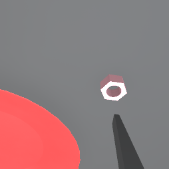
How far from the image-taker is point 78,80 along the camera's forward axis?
251mm

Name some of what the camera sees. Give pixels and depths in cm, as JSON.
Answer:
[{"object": "nut", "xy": [114, 92], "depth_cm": 25.5}, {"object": "plate", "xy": [13, 150], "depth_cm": 33.0}]

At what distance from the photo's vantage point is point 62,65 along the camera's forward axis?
239mm

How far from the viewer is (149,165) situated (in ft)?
1.172

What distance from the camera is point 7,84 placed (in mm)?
256

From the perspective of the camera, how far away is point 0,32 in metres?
0.215

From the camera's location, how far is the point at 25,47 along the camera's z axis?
0.738 ft

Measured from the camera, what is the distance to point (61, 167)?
33.6 centimetres

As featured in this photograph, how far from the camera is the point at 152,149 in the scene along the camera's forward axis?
330 mm
